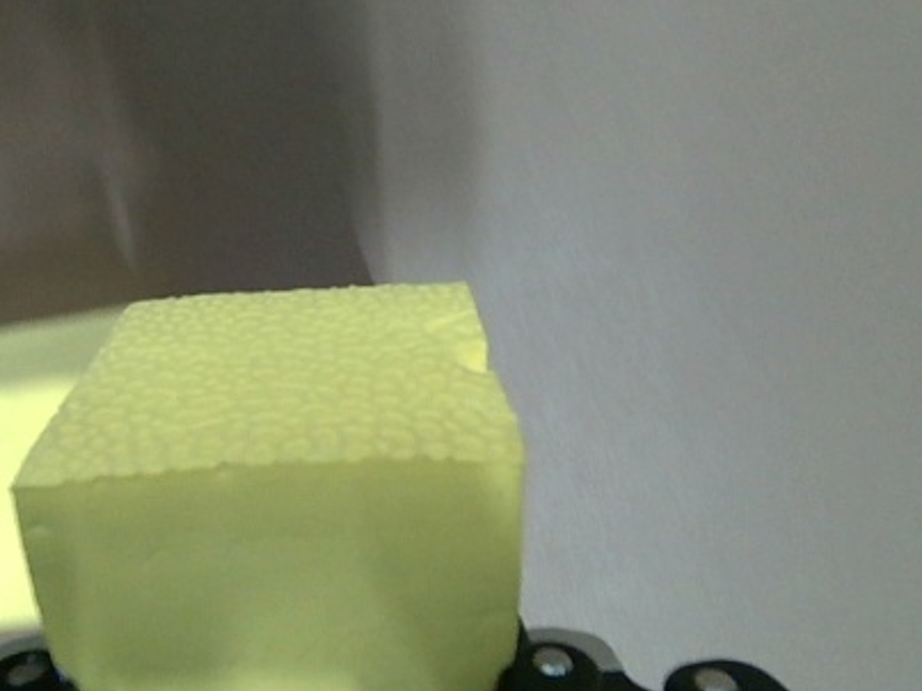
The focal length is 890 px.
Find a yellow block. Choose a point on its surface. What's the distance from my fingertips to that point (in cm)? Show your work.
Where the fingertips would meet: pixel (313, 575), depth: about 16.4 cm
Yellow block: pixel (271, 495), depth: about 10.1 cm
Forward = object depth - fingertip depth = 10.1 - 16.4 = -6.3 cm
Right of the fingertips: about -0.1 cm
Down from the fingertips: about -3.2 cm
Straight-line distance = sqrt(forward^2 + right^2 + down^2) = sqrt((-6.3)^2 + (-0.1)^2 + (-3.2)^2) = 7.1 cm
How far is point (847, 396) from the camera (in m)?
0.258
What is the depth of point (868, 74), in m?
0.238
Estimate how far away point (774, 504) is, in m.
0.266
